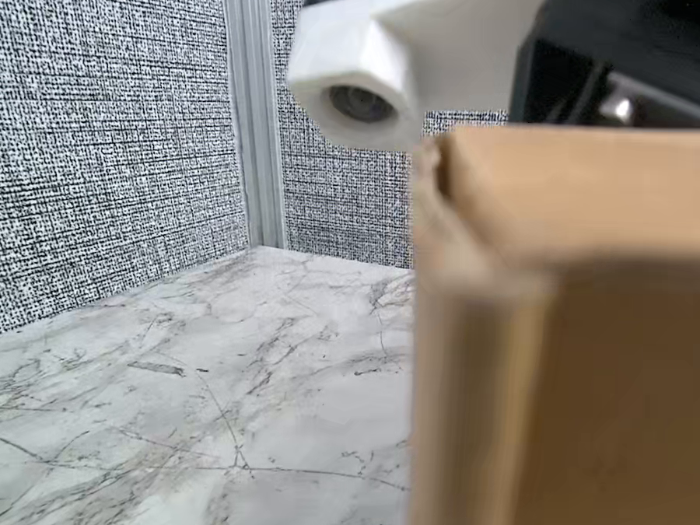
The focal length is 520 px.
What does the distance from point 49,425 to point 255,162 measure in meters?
0.442

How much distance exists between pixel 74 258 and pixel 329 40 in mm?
445

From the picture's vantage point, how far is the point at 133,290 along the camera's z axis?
1.651 ft

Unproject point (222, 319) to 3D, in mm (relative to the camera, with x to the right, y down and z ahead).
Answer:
(-100, 46, 435)

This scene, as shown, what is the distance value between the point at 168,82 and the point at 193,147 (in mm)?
63

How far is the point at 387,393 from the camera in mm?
308

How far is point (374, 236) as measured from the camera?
645 mm

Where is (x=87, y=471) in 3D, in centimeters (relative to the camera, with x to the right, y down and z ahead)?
(-12.2, 9.4, 25.1)

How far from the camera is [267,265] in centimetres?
57.5

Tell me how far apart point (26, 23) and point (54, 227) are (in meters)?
0.148

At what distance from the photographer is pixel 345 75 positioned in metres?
0.131

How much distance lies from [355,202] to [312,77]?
1.686 feet

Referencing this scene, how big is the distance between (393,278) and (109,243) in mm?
273

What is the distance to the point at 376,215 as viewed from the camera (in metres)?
0.638

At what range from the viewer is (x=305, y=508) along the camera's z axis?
0.217 metres

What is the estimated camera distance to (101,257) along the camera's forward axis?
529 mm

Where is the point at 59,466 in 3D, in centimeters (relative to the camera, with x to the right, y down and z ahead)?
(-13.8, 9.3, 25.8)

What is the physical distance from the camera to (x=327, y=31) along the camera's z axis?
136 millimetres
